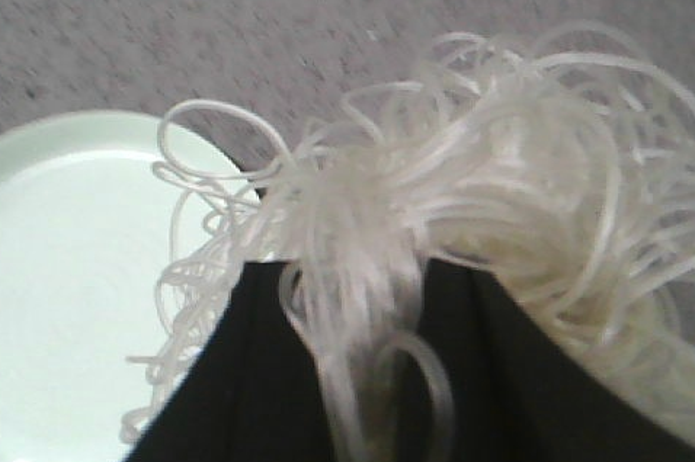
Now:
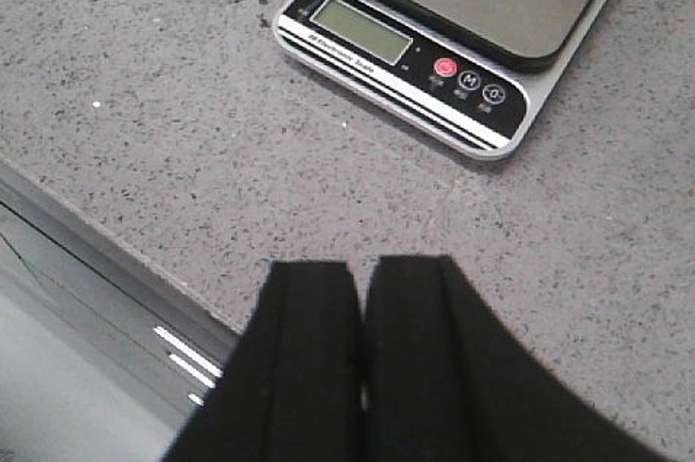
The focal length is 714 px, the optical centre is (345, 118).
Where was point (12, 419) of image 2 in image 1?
out of view
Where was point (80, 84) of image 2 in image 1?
out of view
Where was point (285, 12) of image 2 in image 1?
out of view
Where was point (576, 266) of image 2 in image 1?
out of view
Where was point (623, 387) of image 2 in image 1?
out of view
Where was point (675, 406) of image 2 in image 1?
out of view
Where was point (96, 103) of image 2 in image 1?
out of view
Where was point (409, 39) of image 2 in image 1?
out of view
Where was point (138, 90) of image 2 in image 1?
out of view
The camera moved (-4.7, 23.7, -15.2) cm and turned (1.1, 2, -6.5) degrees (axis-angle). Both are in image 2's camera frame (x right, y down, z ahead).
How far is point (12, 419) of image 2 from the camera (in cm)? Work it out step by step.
In image 1: out of view, so can't triangulate
Estimated depth ≈ 104.7 cm
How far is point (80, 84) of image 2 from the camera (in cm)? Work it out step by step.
In image 1: out of view, so can't triangulate
Estimated depth ≈ 38.0 cm
